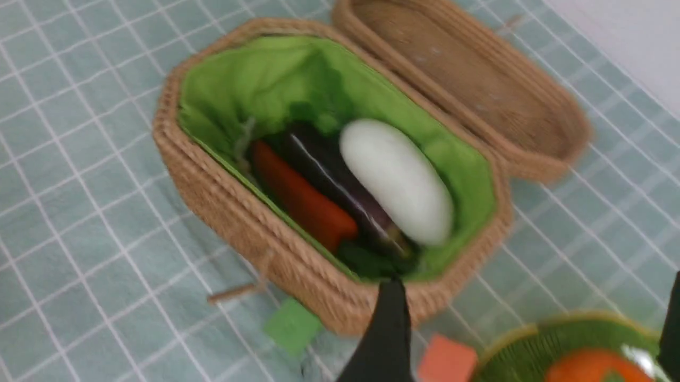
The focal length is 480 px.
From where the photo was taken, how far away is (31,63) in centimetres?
49.2

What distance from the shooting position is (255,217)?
0.320 m

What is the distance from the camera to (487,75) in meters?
0.497

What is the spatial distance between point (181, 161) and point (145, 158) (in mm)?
148

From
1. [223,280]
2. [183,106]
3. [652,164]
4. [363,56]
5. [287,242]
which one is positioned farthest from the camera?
[652,164]

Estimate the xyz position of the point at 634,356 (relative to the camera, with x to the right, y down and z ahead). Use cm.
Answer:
(23.2, 12.9, 39.6)

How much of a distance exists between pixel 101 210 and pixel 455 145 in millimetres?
314

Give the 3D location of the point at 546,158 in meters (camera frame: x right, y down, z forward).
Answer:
(0.160, -0.033, 0.395)

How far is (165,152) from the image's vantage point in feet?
1.111

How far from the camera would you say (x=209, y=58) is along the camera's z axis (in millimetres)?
365

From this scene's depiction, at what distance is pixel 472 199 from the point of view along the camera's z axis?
362 millimetres

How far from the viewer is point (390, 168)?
1.242 ft

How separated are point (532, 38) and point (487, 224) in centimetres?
33.4

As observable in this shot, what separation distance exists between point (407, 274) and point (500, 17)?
359 mm

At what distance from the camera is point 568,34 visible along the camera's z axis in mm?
570

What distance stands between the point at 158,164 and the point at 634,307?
0.454m

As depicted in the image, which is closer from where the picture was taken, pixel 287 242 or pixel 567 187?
pixel 287 242

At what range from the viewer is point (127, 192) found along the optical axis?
0.443m

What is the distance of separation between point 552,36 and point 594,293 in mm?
305

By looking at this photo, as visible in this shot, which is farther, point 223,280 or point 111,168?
point 111,168

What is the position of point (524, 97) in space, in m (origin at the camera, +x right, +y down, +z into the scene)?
(0.176, -0.103, 0.489)

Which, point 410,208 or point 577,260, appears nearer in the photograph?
point 410,208

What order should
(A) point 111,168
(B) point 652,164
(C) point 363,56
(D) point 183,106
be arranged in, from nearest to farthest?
(D) point 183,106
(C) point 363,56
(A) point 111,168
(B) point 652,164
